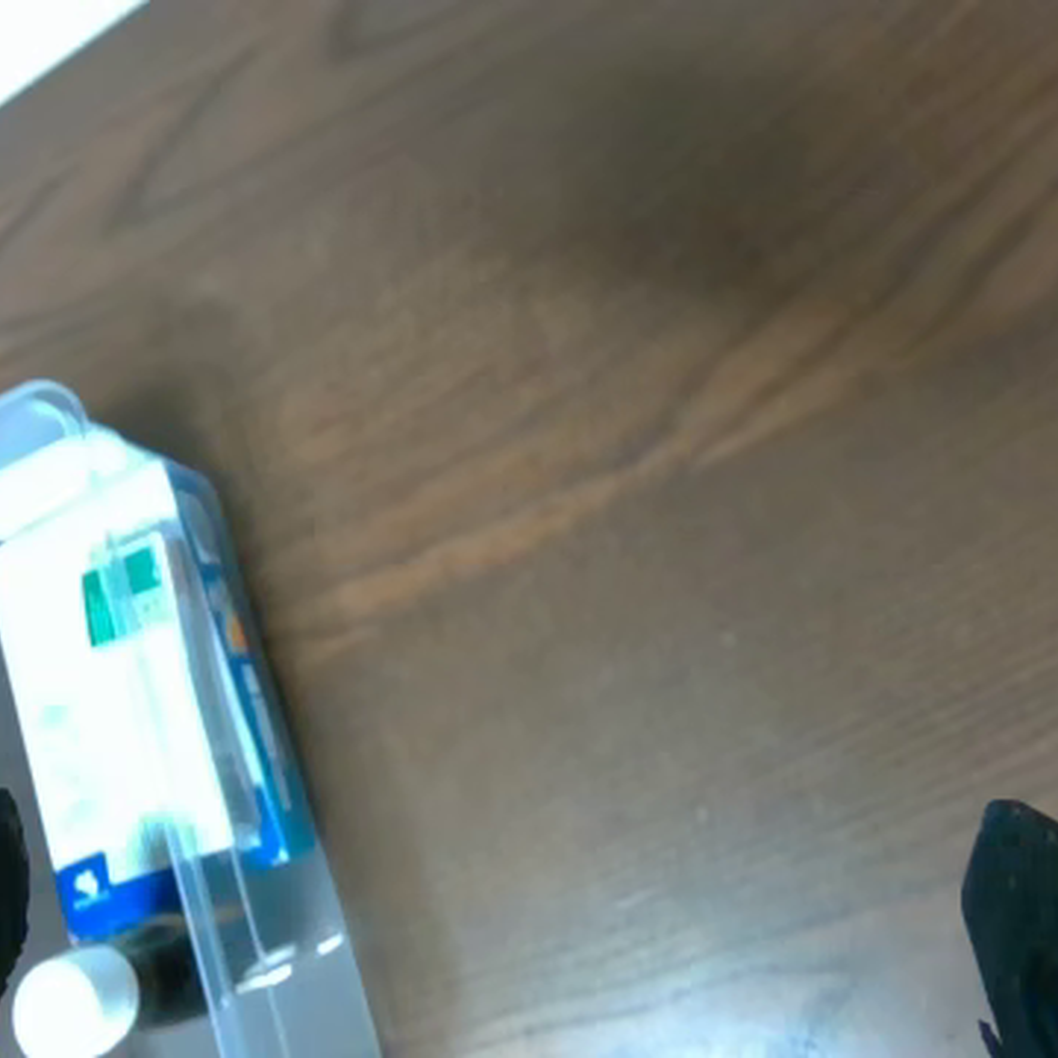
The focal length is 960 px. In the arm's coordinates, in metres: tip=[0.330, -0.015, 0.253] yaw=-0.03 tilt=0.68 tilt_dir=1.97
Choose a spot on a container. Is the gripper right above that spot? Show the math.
Container: at (22, 471)
Where the gripper would land: (731, 750)
Offset right in the picture ≈ -0.261 m
Offset up in the picture ≈ 0.102 m
Picture right, in the arm's axes = (cos(yaw), sin(yaw)) = (cos(-0.03), sin(-0.03)) = (1.000, -0.030)
Picture up, in the arm's axes = (-sin(yaw), cos(yaw)) = (0.030, 1.000)
Move = offset right × picture right + offset up × picture up = -0.261 × (1.000, -0.030) + 0.102 × (0.030, 1.000) = (-0.258, 0.110) m
Target = tip + move = (0.330, -0.015) + (-0.258, 0.110) = (0.072, 0.095) m
Distance to move = √((-0.258)² + 0.110²) = 0.280 m
Lined up (within 0.02 m)? 0.280 ≥ 0.02, so no
